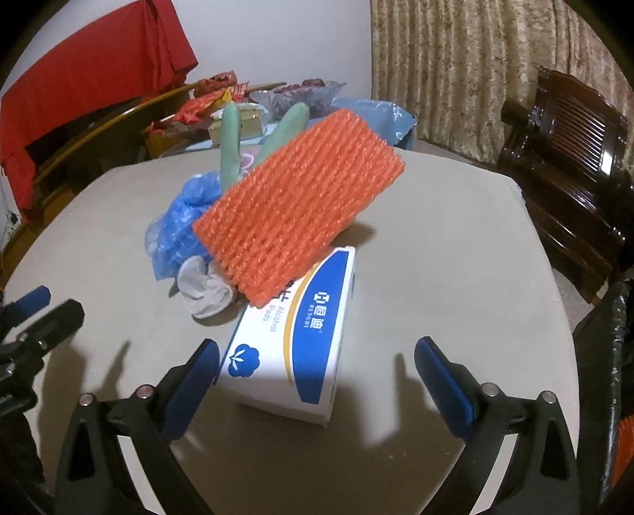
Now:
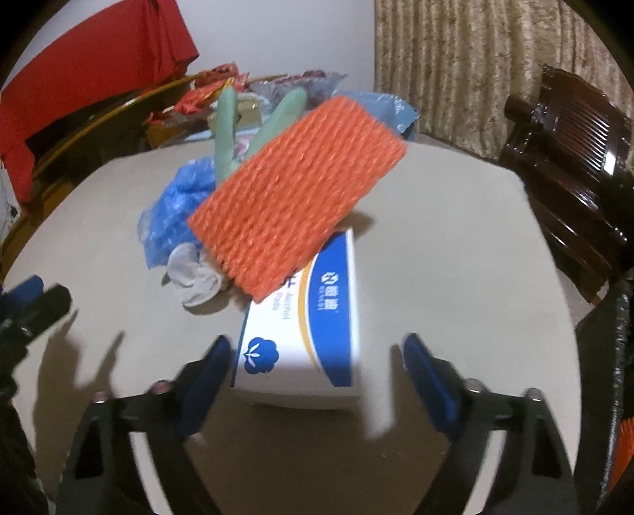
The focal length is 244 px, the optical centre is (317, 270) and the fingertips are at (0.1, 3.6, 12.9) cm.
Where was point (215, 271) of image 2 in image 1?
[224, 281]
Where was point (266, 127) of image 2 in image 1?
[270, 140]
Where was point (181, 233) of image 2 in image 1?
[189, 246]
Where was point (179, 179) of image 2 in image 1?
[186, 193]
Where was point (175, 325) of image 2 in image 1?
[184, 335]
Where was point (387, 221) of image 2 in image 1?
[387, 230]
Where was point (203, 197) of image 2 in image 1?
[209, 208]
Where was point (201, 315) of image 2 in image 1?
[211, 326]
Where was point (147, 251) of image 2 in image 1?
[155, 264]
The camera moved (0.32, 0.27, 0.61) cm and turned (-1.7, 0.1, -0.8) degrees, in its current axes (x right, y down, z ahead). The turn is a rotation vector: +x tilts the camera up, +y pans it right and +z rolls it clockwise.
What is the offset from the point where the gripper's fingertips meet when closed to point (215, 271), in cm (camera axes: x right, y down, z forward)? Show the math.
Same point in image 1: (224, 281)
Lens distortion: small
Without the rotation = (224, 281) rotated by (1.7, -0.1, 0.8) degrees = (223, 272)
Shift in x = 223 - 215 = 8 px, too small to triangulate
Depth ≈ 13.6 cm
Right of the camera ≈ -6.0 cm
Down from the camera ≈ 0.1 cm
From the fingertips = (right, down, depth) - fingertips = (-6.0, 0.1, 13.6) - (0.1, 3.6, 12.9) = (-6.1, -3.5, 0.7) cm
Between the fingers? no
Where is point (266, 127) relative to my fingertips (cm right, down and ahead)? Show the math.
Same point in image 1: (270, 140)
Lens distortion: too large to triangulate
Depth ≈ 14.0 cm
Right of the camera ≈ -3.4 cm
Down from the camera ≈ -9.5 cm
From the fingertips = (right, down, depth) - fingertips = (-3.4, -9.5, 14.0) - (0.1, 3.6, 12.9) = (-3.5, -13.1, 1.1) cm
Between the fingers? no
